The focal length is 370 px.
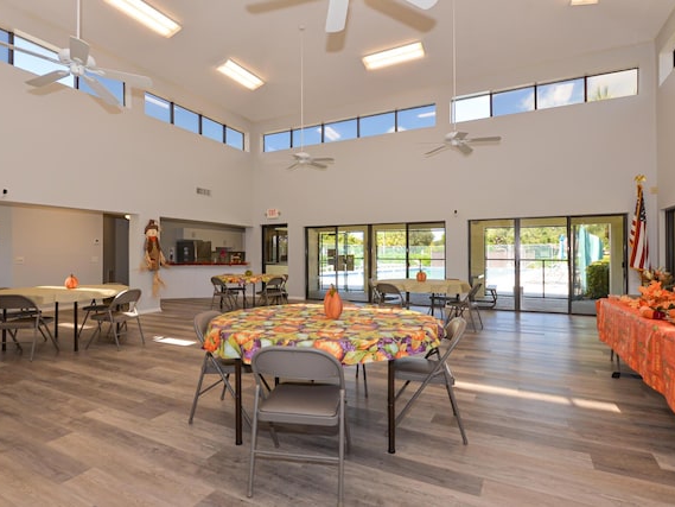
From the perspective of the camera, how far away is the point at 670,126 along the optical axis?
21.2 feet

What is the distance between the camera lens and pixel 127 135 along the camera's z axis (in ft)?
25.3

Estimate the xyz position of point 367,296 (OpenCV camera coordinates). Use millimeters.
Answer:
(788, 1154, 10061)

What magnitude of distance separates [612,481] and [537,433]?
1.82 ft

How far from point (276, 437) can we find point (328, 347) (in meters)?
0.95

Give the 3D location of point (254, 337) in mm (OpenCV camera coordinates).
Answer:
(-467, 472, 2066)

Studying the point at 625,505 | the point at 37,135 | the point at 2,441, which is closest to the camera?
the point at 625,505

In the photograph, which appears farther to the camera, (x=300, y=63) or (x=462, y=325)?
(x=300, y=63)

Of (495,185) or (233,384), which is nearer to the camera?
(233,384)

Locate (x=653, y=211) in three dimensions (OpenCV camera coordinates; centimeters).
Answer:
(593, -78, 718)

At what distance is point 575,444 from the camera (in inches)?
97.6

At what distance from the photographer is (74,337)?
502cm

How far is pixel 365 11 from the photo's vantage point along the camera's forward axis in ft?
20.2

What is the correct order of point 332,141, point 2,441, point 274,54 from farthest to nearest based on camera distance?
1. point 332,141
2. point 274,54
3. point 2,441

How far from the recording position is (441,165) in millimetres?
8879

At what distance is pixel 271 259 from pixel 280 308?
8.33 meters

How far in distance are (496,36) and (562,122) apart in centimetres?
233

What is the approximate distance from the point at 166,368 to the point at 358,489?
2865 mm

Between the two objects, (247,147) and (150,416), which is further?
(247,147)

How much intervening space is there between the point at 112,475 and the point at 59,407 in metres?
1.32

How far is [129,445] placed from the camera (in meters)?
2.39

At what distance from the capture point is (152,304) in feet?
27.0

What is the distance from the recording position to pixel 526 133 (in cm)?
810
